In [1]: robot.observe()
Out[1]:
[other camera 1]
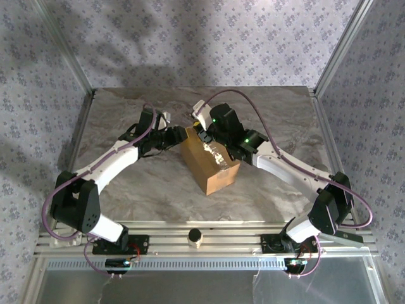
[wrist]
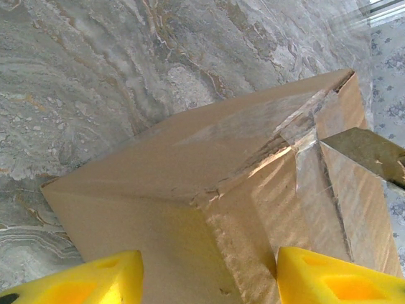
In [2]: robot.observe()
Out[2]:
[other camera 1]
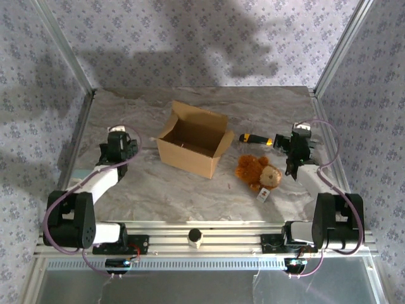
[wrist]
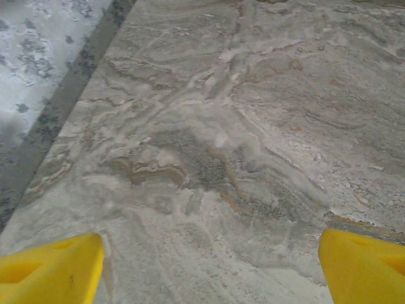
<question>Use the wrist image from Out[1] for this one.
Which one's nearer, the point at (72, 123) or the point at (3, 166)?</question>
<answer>the point at (3, 166)</answer>
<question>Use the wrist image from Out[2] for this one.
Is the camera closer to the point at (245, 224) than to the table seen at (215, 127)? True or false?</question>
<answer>true</answer>
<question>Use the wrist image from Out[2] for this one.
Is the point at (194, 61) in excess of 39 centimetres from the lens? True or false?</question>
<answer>false</answer>
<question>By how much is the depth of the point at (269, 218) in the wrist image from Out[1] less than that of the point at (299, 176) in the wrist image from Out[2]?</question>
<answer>11 centimetres</answer>
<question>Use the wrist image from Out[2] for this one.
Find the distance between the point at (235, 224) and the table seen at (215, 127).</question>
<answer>9 centimetres</answer>
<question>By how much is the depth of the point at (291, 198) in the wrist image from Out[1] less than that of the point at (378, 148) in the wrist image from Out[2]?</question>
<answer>10 centimetres</answer>
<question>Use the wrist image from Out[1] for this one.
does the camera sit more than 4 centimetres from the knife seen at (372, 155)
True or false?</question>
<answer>true</answer>
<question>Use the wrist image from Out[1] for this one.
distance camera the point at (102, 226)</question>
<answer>13 centimetres</answer>
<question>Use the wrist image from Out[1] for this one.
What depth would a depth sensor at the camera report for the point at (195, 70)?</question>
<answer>29 centimetres</answer>
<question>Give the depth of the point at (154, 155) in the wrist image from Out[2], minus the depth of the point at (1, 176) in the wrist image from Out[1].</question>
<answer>5 centimetres</answer>
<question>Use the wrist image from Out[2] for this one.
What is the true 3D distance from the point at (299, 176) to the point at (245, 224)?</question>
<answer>6 centimetres</answer>
